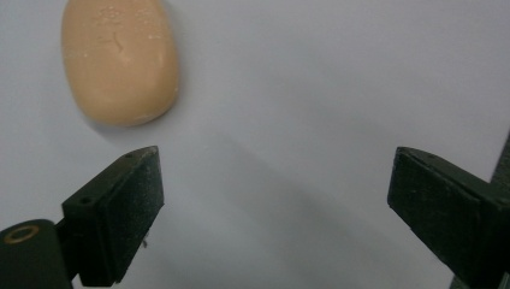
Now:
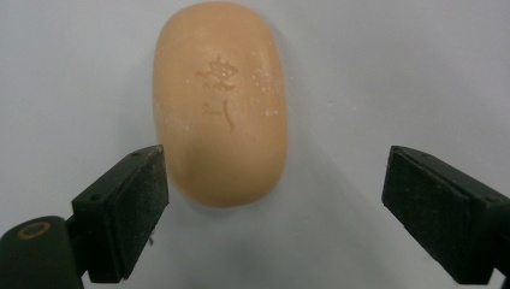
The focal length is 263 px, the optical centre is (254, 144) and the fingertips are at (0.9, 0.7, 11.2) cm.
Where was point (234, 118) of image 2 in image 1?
[122, 42]
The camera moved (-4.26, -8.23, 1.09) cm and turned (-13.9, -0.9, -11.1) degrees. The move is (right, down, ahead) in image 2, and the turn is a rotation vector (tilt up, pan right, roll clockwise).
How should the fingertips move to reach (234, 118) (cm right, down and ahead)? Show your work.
In image 1: (122, 42)
Lens distortion: small
Corrected for the turn = (122, 42) rotated by (13.9, 0.9, 11.1) degrees = (139, -68)
Shift in y = -68 - 118 = -186 px
Pixels from centre = -68 - 144 = -212 px
Depth = (focal length × move down - pixels from centre × move ahead) / shift = (263 × (-8.23) - (-212) × 1.09) / (-186) = (-2164.49 - (-231.08)) / (-186) = -1933.41 / (-186) = 10.4 cm
Right of the camera = (x - centre x) × depth / focal length = (234 - 254) × 10.4 / 263 = -0.8 cm
Down from the camera = (y - centre y) × depth / focal length = (118 - 144) × 10.4 / 263 = -1.0 cm
From the fingertips = (right, down, depth) - fingertips = (-0.8, -1.0, 10.4) - (0.9, 0.7, 11.2) = (-1.7, -1.7, -0.8) cm
Would closing now pinch that exact spot? no
